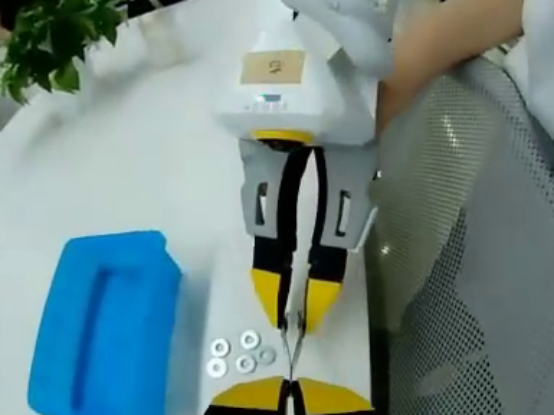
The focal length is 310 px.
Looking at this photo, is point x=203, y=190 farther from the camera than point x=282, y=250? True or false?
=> true
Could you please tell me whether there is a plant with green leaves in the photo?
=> Yes, there is a plant with green leaves in the top left corner.
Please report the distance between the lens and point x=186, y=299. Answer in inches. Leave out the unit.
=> 9.8
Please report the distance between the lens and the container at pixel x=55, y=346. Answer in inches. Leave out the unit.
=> 7.7
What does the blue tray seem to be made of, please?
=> The blue tray seems to be made of plastic.
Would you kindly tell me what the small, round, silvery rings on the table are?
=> Metal washers
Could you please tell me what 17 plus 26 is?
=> 17 plus 26 is 43.
